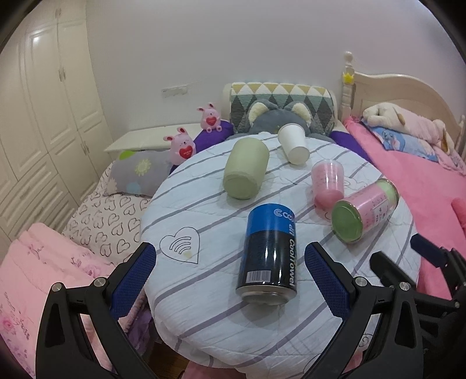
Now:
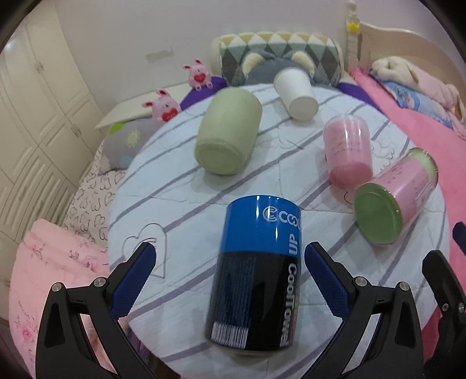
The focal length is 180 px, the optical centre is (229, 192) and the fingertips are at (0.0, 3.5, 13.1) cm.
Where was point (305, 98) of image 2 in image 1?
[301, 148]
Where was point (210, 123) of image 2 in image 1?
[236, 160]
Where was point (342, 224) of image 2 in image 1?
[324, 231]
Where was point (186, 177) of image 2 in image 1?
[212, 198]
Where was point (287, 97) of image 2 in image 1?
[287, 147]
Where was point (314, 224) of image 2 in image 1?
[303, 230]
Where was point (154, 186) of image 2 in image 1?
[186, 202]
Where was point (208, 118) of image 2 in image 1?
[234, 157]
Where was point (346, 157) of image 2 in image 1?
[325, 187]
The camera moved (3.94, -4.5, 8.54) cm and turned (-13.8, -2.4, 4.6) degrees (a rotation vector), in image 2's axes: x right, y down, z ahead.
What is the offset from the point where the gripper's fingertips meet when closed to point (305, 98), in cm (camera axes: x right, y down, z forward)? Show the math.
In image 1: (301, 148)
Lens distortion: too large to triangulate
Depth ≈ 23.3 cm
Right of the camera ≈ 11.9 cm
Down from the camera ≈ -14.5 cm
Offset = (right, down, depth) − fingertips = (11.9, -14.5, 23.3) − (0.0, 3.5, 13.1) = (11.9, -18.0, 10.2) cm
Between the fingers? no
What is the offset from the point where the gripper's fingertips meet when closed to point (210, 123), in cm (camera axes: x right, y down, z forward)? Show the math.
In image 1: (236, 160)
Lens distortion: small
With the camera's turn undone = (236, 160) rotated by (13.8, 2.4, -4.6) degrees = (240, 111)
Parallax in x = 240 − 210 = 30 px
Pixels from centre = 240 − 229 = 11 px
Depth = (focal length × move right − pixels from centre × move ahead) / parallax = (180 × 3.94 − 11 × 8.54) / 30 = (709.2 − 93.94) / 30 = 615.26 / 30 = 20.5 cm
Right of the camera ≈ -2.2 cm
Down from the camera ≈ -8.3 cm
Offset = (right, down, depth) − fingertips = (-2.2, -8.3, 20.5) − (0.0, 3.5, 13.1) = (-2.2, -11.8, 7.4) cm
Between the fingers? no
